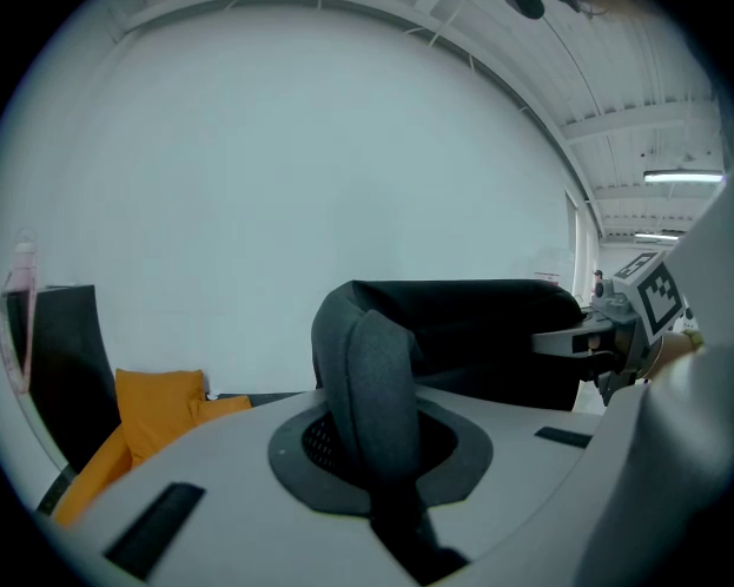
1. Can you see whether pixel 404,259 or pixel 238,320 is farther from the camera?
pixel 404,259
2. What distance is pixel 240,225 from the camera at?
approx. 17.6 in
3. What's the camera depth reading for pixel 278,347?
approx. 20.8 in
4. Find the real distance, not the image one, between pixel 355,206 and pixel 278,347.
approx. 20.5 in
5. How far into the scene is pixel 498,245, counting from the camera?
approx. 31.4 in
